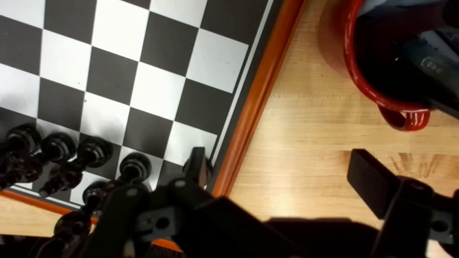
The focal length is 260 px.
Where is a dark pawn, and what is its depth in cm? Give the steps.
Location: (94, 151)
Opposite edges: (40, 195), (106, 142)
Size in the image = sqrt((106 - 40)**2 + (195 - 142)**2) = 85 px
Real size ~ 6.9 cm
Distance from the camera = focal length * real size / size in the image = 260 * 6.9 / 85 = 21.1 cm
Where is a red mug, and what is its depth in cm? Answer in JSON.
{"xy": [411, 121], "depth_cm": 16.5}
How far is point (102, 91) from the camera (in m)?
0.223
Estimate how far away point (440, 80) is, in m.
0.134
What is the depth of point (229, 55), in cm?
20.5
